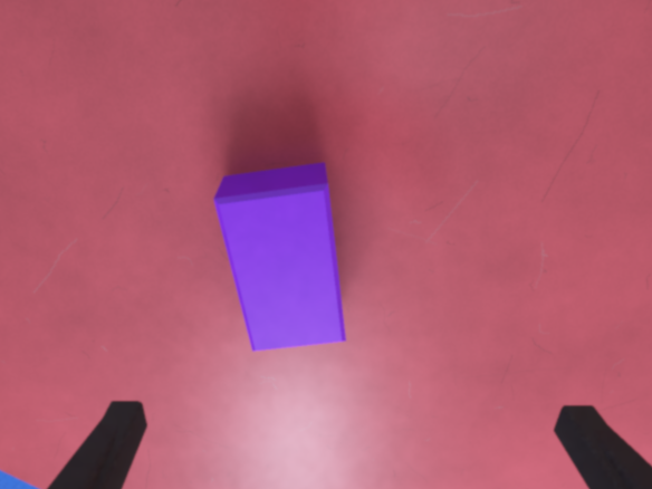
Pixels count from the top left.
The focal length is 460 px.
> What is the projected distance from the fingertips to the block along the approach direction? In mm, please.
44 millimetres
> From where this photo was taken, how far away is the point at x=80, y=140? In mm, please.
139 millimetres
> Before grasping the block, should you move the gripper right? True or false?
false
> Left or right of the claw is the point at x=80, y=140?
left
